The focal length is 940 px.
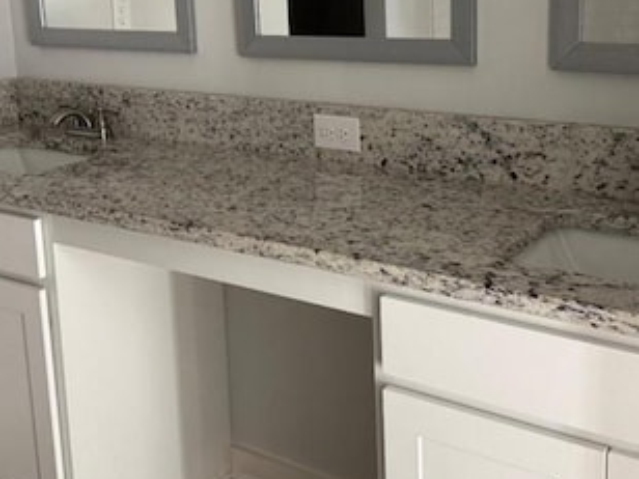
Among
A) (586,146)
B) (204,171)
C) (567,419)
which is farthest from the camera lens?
(204,171)

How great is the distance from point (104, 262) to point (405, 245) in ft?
2.66

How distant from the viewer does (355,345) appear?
221cm

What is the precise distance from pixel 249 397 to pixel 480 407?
1140 millimetres

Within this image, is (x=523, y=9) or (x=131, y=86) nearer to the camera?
(x=523, y=9)

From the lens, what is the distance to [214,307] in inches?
93.6

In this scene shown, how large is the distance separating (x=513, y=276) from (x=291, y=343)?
1.07 meters

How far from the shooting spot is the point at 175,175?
2.01 metres

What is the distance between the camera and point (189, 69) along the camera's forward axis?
2.27m

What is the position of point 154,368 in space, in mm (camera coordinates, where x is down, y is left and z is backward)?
(296, 385, -2234)

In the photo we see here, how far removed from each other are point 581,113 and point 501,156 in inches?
6.9

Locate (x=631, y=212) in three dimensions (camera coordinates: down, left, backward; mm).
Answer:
(-48, -537, -1641)

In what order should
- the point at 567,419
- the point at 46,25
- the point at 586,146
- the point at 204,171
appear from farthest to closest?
the point at 46,25 > the point at 204,171 > the point at 586,146 > the point at 567,419

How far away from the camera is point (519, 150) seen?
1810mm

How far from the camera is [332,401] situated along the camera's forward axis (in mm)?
2290

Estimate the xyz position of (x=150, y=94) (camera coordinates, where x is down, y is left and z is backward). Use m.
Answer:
(-0.36, 0.42, -2.33)

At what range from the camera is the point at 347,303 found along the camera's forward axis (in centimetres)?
153

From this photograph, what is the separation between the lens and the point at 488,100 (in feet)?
6.08

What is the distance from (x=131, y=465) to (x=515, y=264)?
1.19 metres

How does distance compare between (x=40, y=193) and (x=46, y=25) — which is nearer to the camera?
(x=40, y=193)

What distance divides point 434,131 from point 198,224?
543 mm

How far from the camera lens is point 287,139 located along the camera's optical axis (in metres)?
2.12
